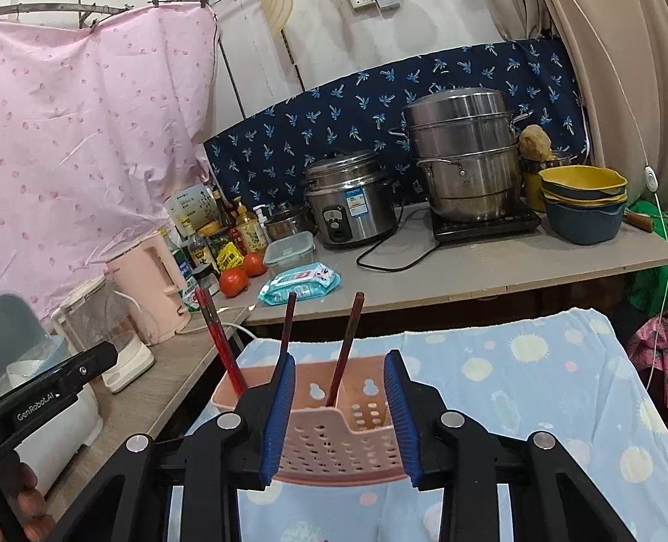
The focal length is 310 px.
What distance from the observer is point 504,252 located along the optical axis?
0.64 m

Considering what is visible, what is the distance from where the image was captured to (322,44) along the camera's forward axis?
0.98 meters

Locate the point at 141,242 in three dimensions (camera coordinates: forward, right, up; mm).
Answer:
(629, -450, 71)

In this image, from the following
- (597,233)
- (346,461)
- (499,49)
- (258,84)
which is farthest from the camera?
(258,84)

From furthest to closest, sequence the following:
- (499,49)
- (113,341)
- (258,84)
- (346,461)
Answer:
(258,84)
(499,49)
(113,341)
(346,461)

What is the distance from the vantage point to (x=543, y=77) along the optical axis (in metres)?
0.69

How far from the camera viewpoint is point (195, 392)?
0.54m

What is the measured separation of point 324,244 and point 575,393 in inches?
33.42

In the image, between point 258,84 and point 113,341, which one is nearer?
point 113,341

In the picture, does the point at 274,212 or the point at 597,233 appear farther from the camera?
the point at 274,212

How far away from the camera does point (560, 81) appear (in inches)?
26.55

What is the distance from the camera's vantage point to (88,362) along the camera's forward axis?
0.15 meters

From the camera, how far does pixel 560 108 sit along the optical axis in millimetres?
700

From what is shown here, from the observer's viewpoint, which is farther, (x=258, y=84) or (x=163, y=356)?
(x=258, y=84)

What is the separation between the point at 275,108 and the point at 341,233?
1.897ft

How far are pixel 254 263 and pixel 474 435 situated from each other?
919mm

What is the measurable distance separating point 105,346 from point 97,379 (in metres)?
0.64

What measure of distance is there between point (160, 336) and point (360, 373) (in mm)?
593

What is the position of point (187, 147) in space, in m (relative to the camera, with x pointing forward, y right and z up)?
(1.062, -0.572, 0.487)

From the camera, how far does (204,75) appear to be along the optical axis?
1.05m

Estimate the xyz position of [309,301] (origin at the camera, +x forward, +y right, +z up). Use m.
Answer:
(0.708, -0.057, -0.068)

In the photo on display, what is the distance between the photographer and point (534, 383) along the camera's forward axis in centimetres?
34.0

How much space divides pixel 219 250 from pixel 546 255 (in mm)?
983
